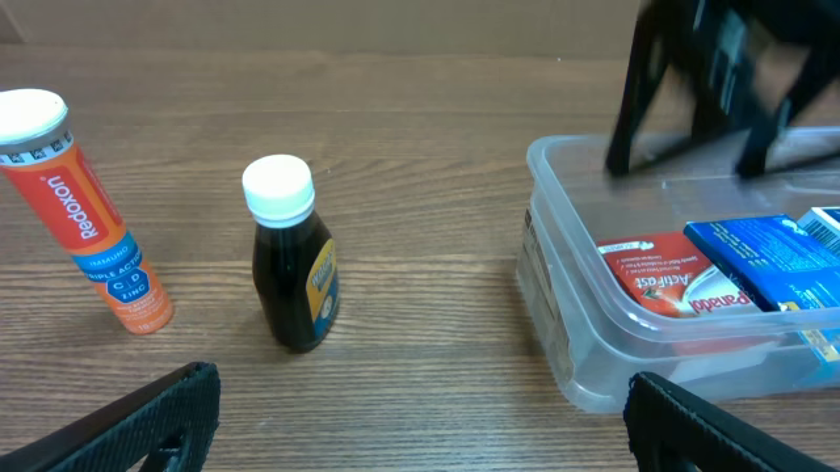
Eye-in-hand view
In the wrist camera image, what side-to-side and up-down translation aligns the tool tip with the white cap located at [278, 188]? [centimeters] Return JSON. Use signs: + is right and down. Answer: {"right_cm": -5.9, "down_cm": -1.2}
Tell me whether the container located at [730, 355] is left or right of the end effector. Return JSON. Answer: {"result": "right"}
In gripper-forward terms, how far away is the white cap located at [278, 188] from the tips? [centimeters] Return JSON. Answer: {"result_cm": 10.0}
